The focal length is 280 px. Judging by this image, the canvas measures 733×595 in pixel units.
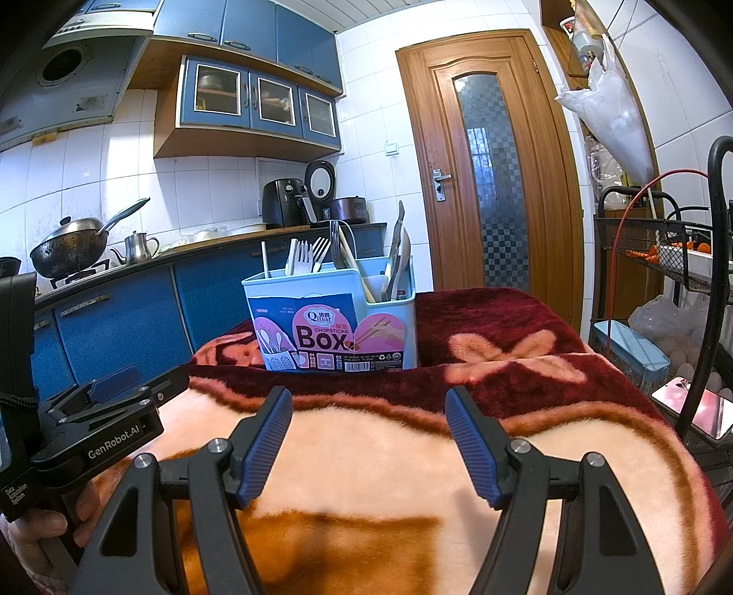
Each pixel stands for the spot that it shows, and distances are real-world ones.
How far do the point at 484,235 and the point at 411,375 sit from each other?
4.314 feet

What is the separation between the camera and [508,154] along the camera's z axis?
112.6 cm

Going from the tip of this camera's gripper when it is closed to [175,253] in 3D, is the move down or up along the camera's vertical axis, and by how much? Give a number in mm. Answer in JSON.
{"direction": "up", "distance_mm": 213}

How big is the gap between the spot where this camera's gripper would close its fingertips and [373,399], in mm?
112

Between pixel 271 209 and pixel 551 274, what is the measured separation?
145.9cm

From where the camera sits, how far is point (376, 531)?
11.3cm

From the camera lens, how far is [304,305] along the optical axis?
26.5 centimetres

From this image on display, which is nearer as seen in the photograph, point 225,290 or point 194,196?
point 225,290

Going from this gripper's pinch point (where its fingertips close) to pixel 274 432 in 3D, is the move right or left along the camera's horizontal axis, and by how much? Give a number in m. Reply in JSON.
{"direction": "left", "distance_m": 0.035}

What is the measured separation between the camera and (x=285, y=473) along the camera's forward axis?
162mm

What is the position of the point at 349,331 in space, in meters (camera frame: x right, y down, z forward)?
(-0.018, 0.013, 0.271)

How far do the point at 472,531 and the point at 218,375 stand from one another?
318 millimetres

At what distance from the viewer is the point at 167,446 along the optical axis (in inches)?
7.29

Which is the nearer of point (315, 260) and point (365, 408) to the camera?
point (365, 408)

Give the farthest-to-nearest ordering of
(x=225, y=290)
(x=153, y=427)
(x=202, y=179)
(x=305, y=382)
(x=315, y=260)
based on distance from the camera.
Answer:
(x=202, y=179), (x=225, y=290), (x=315, y=260), (x=305, y=382), (x=153, y=427)

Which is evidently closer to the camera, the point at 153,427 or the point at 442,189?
the point at 153,427

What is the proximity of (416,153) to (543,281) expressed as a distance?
976 millimetres

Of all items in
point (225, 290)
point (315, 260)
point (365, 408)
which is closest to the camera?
point (365, 408)

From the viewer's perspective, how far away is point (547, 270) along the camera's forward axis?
122.6cm

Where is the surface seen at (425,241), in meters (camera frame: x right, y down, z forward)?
(0.330, -0.437, 1.539)

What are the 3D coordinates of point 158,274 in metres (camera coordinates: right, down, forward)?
(-0.567, -0.119, 0.602)

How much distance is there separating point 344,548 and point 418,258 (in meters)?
1.588

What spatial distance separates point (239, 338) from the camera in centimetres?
45.1

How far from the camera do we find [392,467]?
159mm

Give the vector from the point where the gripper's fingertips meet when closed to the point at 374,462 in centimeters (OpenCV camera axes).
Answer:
(0.3, 5.8, 3.6)

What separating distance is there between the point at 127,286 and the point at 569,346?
0.905 m

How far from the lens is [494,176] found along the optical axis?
120.8 centimetres
